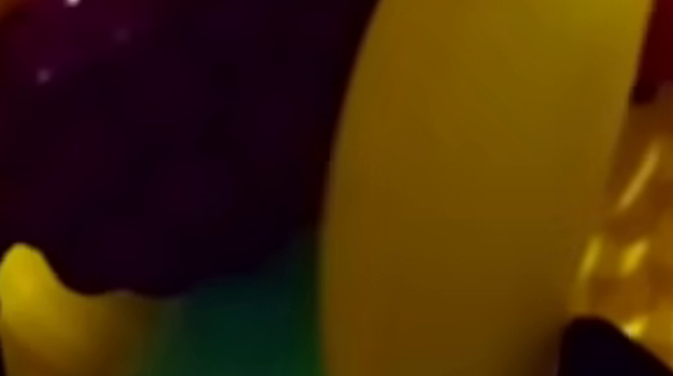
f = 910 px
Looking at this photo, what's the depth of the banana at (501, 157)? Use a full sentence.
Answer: The distance from the camera to the banana at (501, 157) comes out to 10.0 cm.
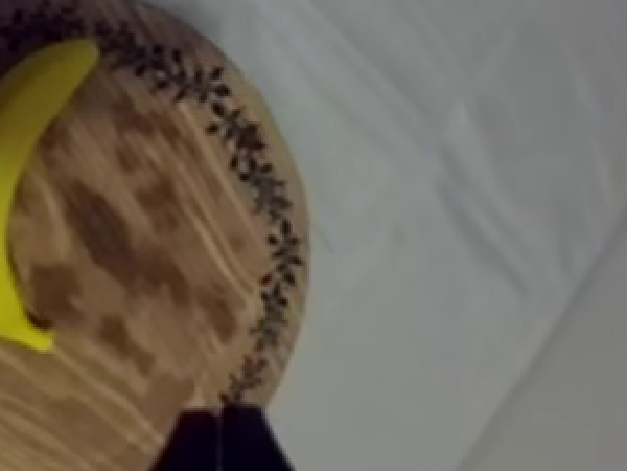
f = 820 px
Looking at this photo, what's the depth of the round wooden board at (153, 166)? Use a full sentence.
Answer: The distance from the camera to the round wooden board at (153, 166) comes out to 38.8 cm.
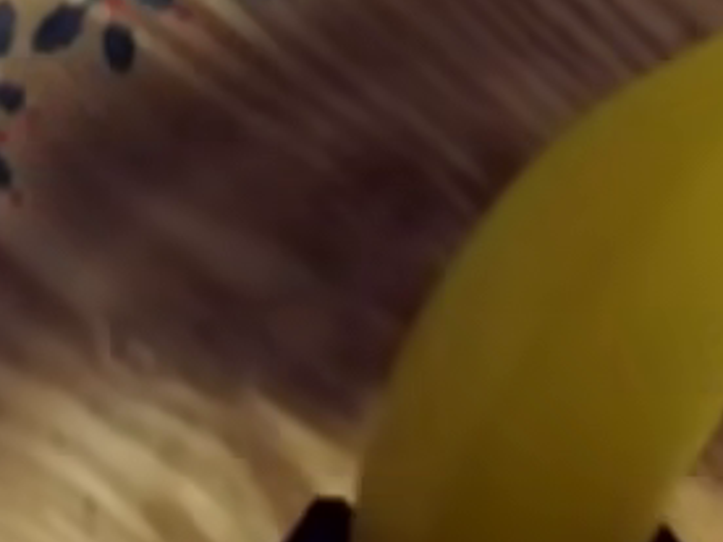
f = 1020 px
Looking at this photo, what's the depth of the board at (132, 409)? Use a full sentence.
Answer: The distance from the camera to the board at (132, 409) comes out to 17.6 cm.
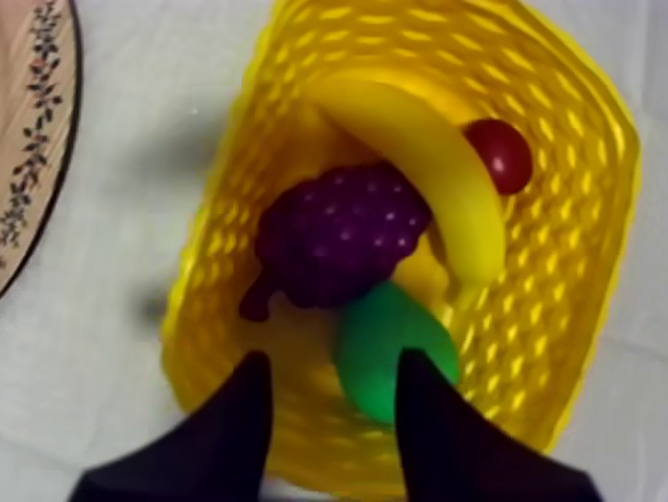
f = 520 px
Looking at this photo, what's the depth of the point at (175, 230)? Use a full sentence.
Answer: The distance from the camera to the point at (175, 230) comes out to 27.7 cm.
